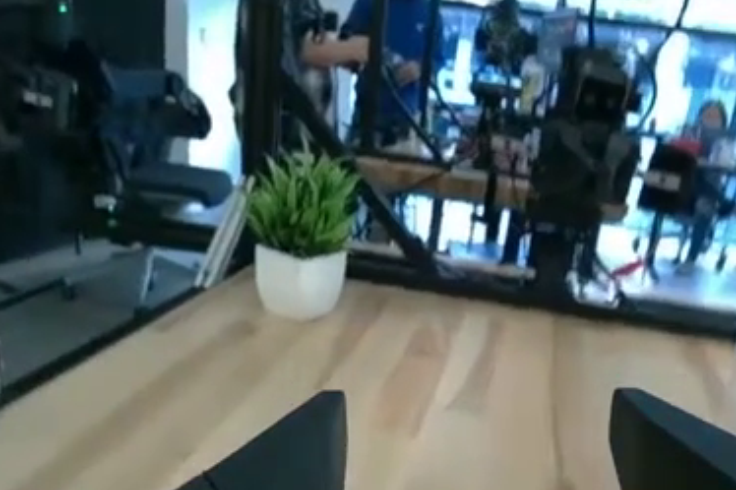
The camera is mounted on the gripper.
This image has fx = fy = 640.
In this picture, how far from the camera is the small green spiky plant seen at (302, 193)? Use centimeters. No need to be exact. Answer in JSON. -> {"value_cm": 61}
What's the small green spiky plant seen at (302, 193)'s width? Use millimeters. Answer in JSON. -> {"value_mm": 98}
